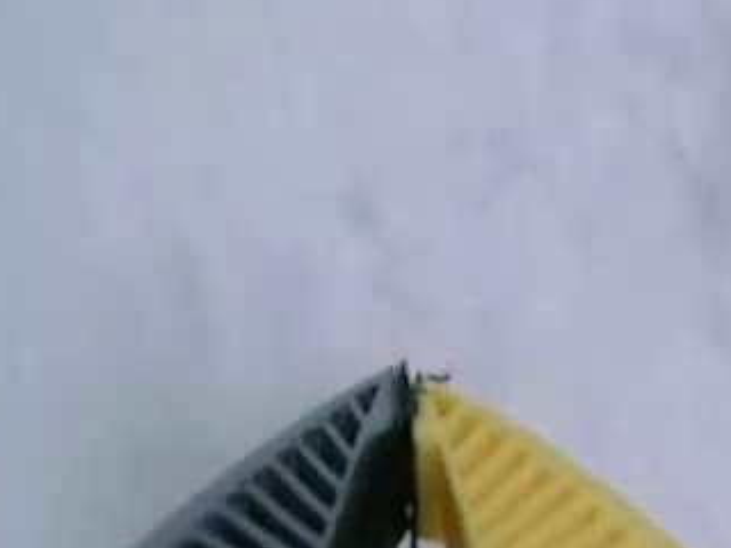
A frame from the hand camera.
the spot at pixel (476, 28) z-depth (cm) = 19.6
the spot at pixel (302, 250) z-depth (cm) = 19.9
the spot at pixel (535, 204) z-depth (cm) = 18.1
the spot at pixel (700, 425) z-depth (cm) = 15.9
the spot at pixel (661, 151) z-depth (cm) = 17.4
the spot at pixel (186, 421) z-depth (cm) = 20.0
the spot at pixel (720, 247) z-depth (cm) = 16.5
estimated 3D distance, the spot at pixel (720, 247) to the spot at pixel (661, 151) (cm) = 2.0
